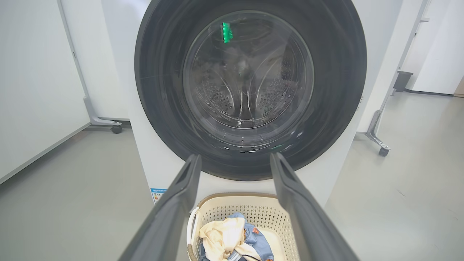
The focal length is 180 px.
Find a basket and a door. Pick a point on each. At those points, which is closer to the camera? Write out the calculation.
Basket: pixel (250, 214), depth ≈ 57.2 cm
Door: pixel (337, 72), depth ≈ 35.6 cm
Depths: 35.6 < 57.2
Closer: door
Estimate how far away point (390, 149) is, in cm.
109.7
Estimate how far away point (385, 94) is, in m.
1.011
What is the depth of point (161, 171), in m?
0.525
